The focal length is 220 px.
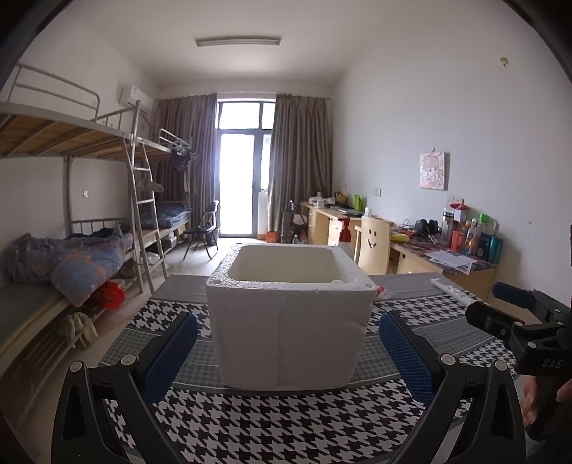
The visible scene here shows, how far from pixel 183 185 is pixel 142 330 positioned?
337.1 cm

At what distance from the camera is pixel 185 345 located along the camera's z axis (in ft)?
0.294

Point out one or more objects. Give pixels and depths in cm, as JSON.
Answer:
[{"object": "white foam box", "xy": [289, 317], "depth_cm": 21.5}]

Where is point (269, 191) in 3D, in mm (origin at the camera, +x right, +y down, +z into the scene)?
(-330, -1005, 3797)

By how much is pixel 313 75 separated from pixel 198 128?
89.14 inches

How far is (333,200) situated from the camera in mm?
3101

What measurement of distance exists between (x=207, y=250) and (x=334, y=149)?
2.728 meters

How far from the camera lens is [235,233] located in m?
4.076

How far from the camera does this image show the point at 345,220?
46.6 cm

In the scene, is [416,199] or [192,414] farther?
[416,199]

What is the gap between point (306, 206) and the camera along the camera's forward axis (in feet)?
10.722

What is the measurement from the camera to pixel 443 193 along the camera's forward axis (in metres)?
1.315

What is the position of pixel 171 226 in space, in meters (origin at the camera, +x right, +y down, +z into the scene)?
(-1.634, -0.319, 2.786)

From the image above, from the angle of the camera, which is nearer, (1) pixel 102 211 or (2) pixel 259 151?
(1) pixel 102 211

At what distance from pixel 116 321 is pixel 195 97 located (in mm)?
3831

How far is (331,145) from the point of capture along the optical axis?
12.066ft

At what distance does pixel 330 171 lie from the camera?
3.801m

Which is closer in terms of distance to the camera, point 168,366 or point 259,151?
point 168,366
